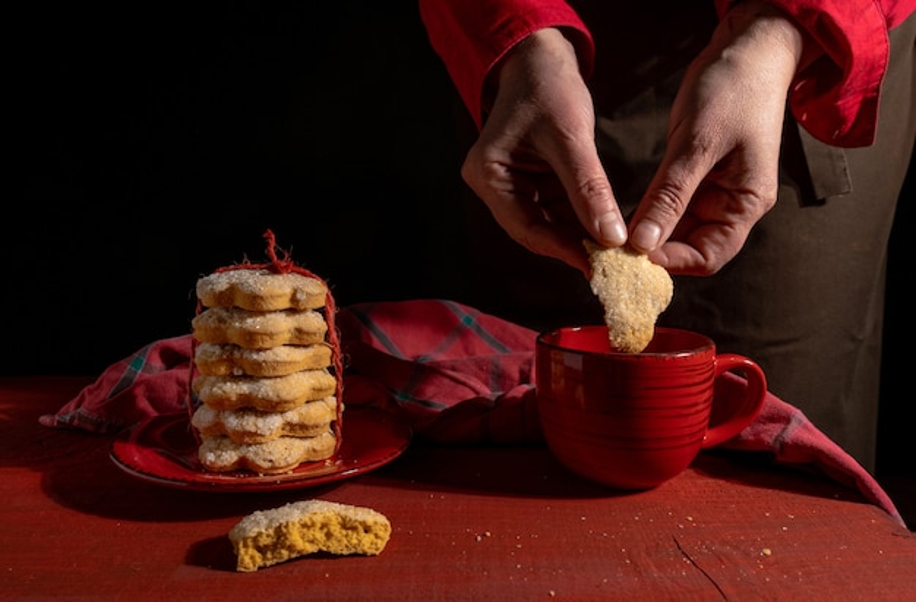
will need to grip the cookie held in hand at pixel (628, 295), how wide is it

around 39 mm

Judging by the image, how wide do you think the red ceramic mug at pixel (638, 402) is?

around 114 mm

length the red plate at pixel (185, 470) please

around 160 mm

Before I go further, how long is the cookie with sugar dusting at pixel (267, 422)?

around 76 mm

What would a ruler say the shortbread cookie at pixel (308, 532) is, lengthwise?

around 74 mm

